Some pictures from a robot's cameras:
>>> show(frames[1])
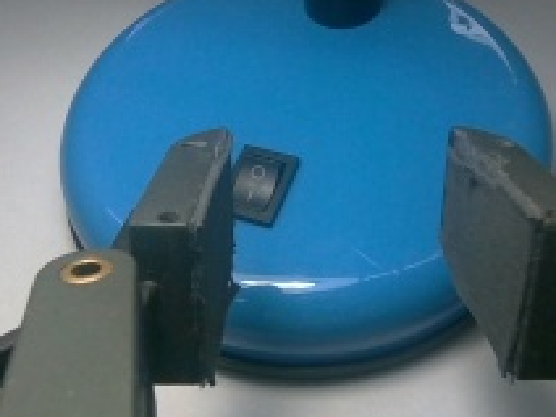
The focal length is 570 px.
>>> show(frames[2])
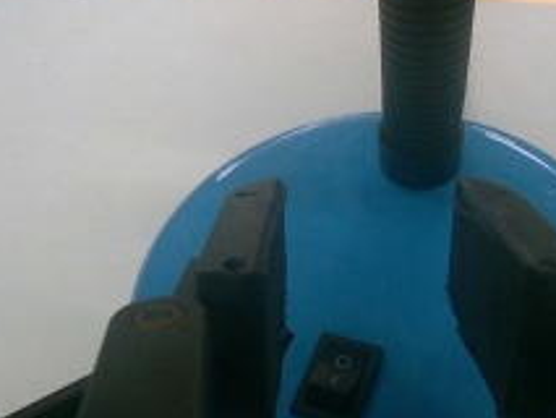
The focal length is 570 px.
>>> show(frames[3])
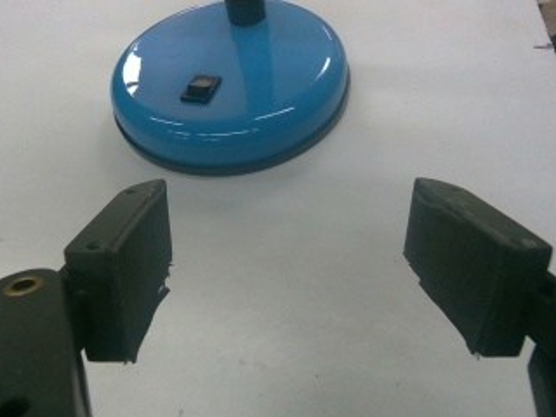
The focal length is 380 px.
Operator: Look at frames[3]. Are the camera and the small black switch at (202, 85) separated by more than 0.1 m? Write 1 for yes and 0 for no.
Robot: 1
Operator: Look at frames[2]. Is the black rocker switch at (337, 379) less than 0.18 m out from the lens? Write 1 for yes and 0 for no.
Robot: 1
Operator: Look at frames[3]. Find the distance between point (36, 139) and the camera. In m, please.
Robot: Point (36, 139) sits about 0.223 m away.
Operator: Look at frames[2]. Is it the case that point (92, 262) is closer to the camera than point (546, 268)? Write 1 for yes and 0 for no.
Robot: 0
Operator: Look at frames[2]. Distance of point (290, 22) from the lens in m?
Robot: Approximately 0.287 m.
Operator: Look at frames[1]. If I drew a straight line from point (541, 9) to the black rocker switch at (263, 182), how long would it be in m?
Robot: Just about 0.144 m.
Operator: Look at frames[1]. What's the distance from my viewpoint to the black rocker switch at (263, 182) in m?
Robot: The depth is 0.140 m.
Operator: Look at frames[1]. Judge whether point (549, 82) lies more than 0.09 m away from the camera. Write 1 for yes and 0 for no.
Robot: 1
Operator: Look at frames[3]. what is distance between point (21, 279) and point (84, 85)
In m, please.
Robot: About 0.224 m.
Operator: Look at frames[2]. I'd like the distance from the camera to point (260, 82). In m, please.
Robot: Depth: 0.257 m.
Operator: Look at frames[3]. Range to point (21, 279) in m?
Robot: I'd estimate 0.068 m.
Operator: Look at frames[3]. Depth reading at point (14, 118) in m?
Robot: Its depth is about 0.236 m.
